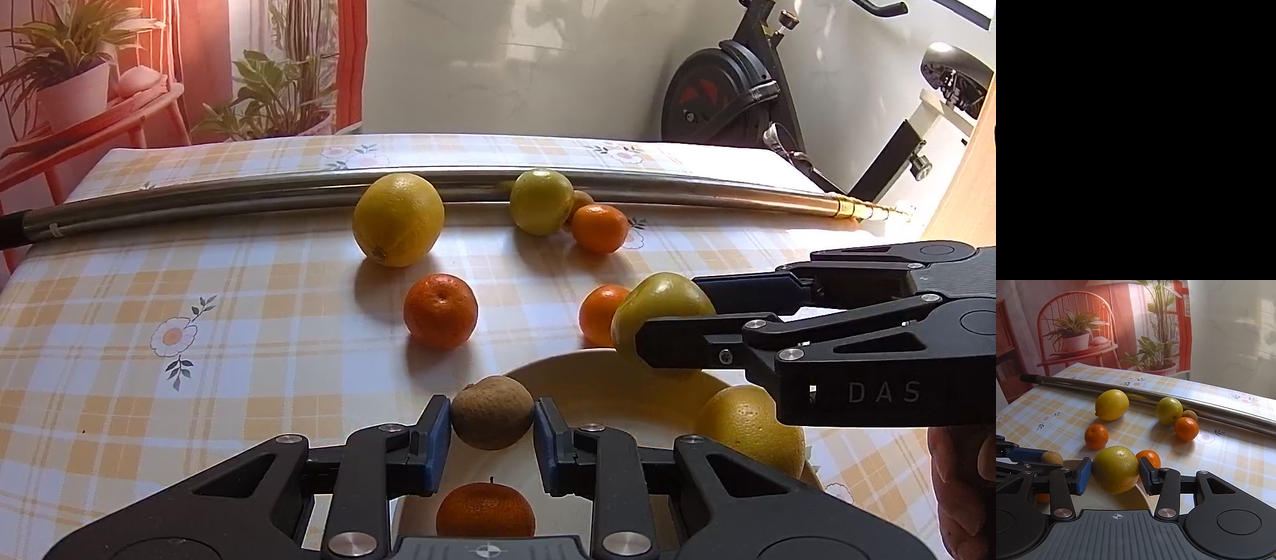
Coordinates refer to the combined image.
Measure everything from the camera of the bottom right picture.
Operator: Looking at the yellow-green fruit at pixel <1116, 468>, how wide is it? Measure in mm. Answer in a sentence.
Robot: Edge to edge, the yellow-green fruit at pixel <1116, 468> spans 37 mm.
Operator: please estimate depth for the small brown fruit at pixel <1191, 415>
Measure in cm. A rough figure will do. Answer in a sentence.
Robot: From the lens, the small brown fruit at pixel <1191, 415> is about 28 cm away.
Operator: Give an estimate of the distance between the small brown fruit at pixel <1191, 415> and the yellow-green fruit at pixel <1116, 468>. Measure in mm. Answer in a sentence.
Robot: The estimated distance from the yellow-green fruit at pixel <1116, 468> to the small brown fruit at pixel <1191, 415> is 197 mm.
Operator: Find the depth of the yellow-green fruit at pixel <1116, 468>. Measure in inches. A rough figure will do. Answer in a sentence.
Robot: Looking through the camera, the yellow-green fruit at pixel <1116, 468> is about 5 in away.
